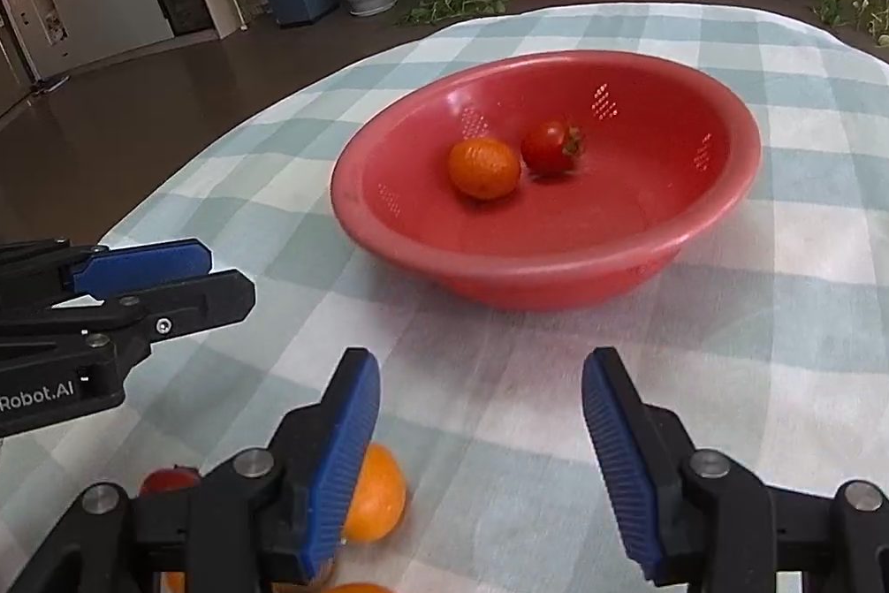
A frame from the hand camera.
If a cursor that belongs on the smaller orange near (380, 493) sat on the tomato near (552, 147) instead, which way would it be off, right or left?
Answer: right
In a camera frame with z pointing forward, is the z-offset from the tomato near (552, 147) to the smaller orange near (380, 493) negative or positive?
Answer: negative
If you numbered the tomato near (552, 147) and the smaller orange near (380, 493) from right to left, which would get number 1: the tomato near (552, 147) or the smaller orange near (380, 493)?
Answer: the tomato
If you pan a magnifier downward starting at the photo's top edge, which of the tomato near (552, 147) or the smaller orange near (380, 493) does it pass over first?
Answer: the tomato
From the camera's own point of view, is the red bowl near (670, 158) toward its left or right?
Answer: right
